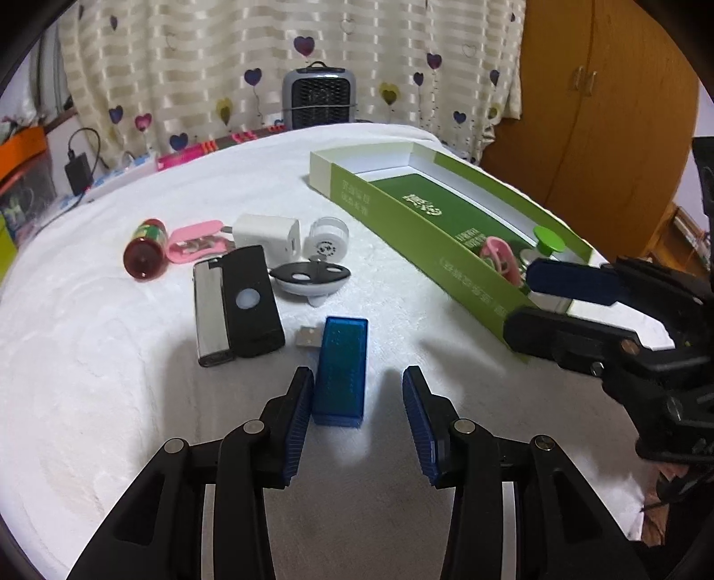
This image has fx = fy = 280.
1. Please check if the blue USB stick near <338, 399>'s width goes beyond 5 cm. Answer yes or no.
No
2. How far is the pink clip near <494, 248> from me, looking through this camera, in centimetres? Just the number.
18.0
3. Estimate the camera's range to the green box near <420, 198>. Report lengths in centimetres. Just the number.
24.9
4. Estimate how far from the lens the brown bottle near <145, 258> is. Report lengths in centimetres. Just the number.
14.2
